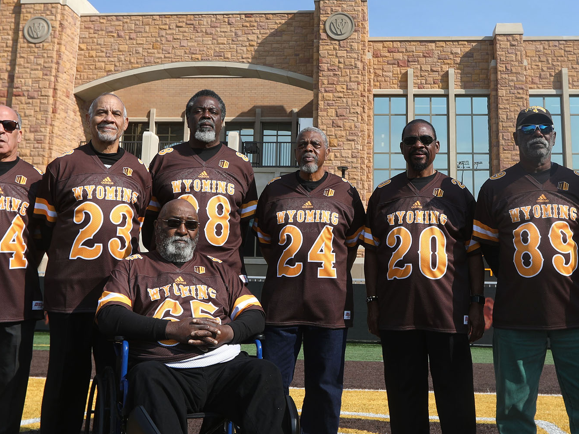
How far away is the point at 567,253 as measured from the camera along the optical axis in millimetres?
3747

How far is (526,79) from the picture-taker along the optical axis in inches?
870

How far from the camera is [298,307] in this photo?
4.06 meters

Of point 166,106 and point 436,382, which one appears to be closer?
point 436,382

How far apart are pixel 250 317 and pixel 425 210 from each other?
137 centimetres

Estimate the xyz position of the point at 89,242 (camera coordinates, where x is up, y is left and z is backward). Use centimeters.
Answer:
(-15, 116, -374)

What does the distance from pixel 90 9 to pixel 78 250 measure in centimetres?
2322

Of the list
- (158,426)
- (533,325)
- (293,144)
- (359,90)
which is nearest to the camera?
(158,426)

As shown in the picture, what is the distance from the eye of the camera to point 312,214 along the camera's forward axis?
4203mm

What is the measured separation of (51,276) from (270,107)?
25636 mm

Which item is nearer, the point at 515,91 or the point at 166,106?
the point at 515,91

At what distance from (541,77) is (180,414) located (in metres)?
22.7

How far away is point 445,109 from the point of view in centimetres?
2268

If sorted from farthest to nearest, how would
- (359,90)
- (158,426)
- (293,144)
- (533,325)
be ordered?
(293,144) > (359,90) > (533,325) > (158,426)

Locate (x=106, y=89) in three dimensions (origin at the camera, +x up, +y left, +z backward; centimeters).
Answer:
(466, 667, -2341)

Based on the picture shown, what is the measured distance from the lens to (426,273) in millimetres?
3967

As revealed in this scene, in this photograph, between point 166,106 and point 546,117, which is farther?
point 166,106

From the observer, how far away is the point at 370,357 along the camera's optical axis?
10846mm

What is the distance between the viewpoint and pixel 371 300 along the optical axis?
166 inches

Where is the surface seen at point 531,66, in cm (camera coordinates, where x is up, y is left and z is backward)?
(534, -860, -2270)

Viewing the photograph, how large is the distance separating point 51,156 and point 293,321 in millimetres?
19522

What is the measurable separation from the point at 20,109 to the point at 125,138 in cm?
745

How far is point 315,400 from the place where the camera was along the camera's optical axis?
13.2 ft
